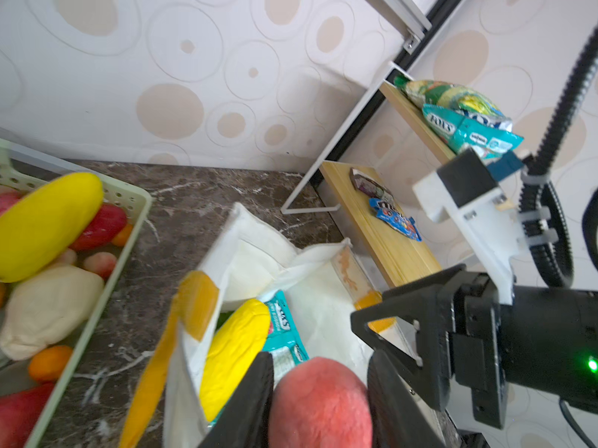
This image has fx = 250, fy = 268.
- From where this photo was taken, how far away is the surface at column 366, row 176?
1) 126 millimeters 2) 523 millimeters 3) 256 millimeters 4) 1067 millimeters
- 2)
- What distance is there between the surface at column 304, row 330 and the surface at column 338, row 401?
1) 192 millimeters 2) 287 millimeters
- 2)
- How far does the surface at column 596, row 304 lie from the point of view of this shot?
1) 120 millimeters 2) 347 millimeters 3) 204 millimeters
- 1)
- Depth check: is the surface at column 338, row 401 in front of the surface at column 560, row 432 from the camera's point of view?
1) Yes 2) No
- 1)
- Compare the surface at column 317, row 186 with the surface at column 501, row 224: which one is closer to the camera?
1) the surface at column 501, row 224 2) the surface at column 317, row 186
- 1)
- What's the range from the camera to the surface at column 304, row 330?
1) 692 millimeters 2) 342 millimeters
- 2)
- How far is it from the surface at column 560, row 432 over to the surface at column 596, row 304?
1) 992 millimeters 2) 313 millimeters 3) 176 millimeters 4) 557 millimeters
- 4)
